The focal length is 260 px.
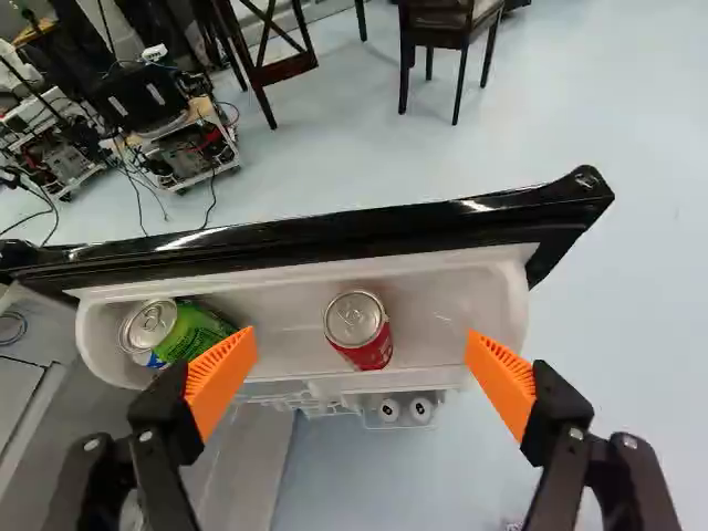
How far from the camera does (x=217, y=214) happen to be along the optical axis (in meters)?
1.426

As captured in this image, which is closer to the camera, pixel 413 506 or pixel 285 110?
pixel 413 506

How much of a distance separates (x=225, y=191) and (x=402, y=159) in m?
1.018

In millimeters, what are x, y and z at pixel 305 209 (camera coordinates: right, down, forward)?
(-305, -346, 1375)

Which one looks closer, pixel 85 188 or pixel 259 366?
pixel 259 366

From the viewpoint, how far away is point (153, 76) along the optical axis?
3.508 feet

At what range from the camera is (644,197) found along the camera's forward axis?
1090mm

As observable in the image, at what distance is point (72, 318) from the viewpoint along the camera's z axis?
0.942ft

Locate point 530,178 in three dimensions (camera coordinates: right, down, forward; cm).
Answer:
(79.9, -46.9, 126.4)

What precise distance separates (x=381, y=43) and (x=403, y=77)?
109.3 centimetres

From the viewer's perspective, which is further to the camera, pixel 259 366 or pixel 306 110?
pixel 306 110

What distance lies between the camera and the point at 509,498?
669 mm

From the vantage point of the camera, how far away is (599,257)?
0.970m

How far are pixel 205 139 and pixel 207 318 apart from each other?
1.492m

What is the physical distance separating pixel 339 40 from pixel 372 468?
124.65 inches

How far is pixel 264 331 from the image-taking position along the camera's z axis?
1.051ft

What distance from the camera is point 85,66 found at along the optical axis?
168.3cm

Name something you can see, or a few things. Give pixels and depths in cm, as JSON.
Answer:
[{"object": "red can", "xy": [360, 331], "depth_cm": 21.7}, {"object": "green can", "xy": [177, 331], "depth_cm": 22.5}]
